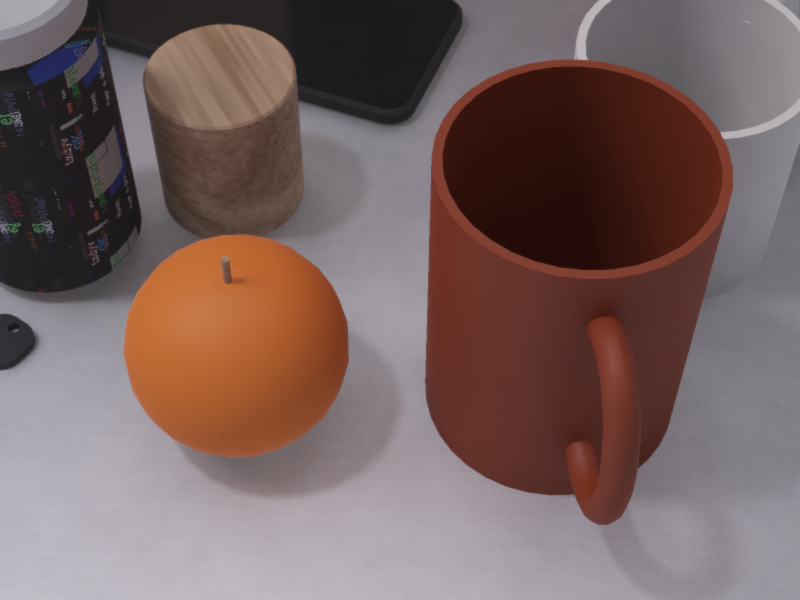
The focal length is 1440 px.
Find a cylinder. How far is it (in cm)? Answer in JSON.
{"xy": [226, 130], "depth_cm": 48.1}
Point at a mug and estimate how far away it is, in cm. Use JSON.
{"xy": [542, 326], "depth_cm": 39.3}
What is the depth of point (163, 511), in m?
0.457
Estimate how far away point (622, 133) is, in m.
0.440
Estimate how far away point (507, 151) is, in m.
0.447
